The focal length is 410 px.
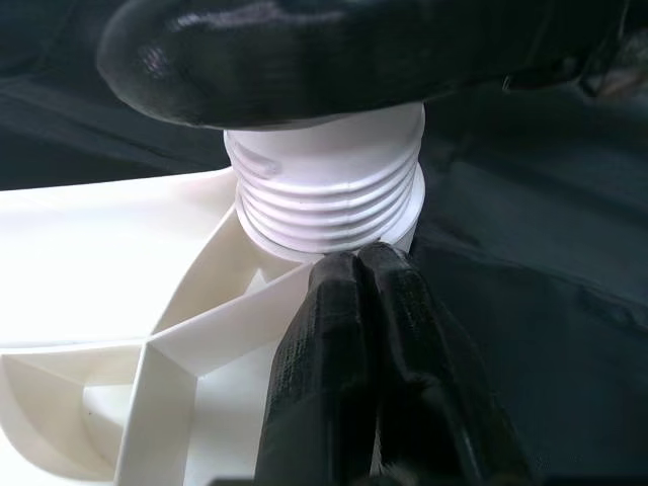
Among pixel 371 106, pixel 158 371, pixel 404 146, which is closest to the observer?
pixel 371 106

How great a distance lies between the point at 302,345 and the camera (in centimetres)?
6.2

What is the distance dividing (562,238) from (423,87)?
0.094m

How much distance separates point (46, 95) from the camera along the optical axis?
0.604ft

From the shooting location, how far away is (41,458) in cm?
10.7

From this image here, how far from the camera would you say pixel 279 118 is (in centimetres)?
6.1

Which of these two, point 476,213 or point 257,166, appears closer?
point 257,166

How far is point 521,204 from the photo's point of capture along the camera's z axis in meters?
0.135

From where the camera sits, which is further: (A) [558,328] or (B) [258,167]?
(A) [558,328]

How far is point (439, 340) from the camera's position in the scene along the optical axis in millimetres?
61

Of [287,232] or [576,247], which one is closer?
[287,232]

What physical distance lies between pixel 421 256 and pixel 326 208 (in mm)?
49

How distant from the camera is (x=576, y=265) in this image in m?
0.126

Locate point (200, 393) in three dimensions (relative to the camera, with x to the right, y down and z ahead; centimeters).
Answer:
(-4.1, 4.8, 13.2)

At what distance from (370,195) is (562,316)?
0.248 ft

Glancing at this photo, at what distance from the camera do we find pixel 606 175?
0.445 feet

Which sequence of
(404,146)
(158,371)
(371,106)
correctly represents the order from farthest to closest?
(158,371)
(404,146)
(371,106)

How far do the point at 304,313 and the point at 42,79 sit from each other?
19.8 centimetres

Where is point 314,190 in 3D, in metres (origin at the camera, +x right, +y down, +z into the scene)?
(-0.003, -0.010, 0.083)

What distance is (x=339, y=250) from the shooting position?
88mm

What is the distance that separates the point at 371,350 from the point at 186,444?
0.091m

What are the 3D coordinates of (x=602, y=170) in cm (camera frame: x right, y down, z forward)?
(9.1, -2.4, 13.6)

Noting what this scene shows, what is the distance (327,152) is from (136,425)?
0.081 meters
